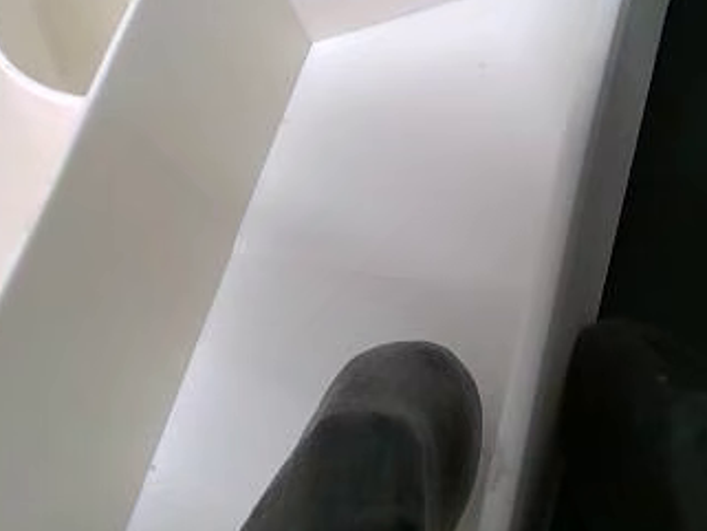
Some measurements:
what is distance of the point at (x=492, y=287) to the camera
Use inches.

about 4.4 inches

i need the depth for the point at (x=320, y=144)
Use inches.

about 5.9 inches

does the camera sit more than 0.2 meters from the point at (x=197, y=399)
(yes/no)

no

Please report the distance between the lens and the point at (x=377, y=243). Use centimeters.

about 13.7 centimeters

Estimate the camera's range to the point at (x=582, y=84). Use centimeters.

about 8.9 centimeters

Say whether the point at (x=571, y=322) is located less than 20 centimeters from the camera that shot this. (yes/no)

yes

